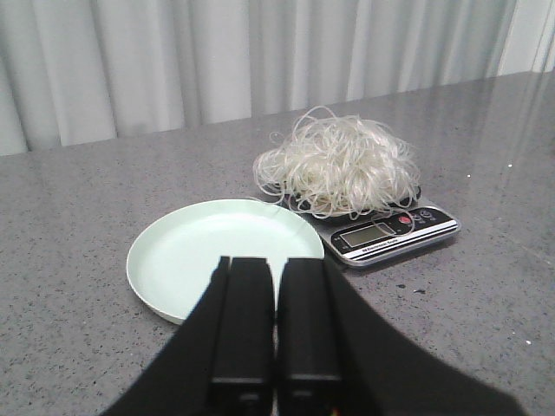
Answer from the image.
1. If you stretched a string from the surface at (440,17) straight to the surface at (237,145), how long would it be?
561 millimeters
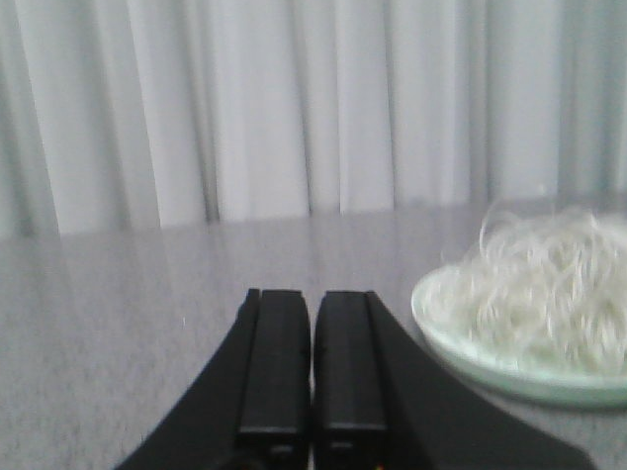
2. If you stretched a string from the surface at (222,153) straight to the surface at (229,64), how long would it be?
129 millimeters
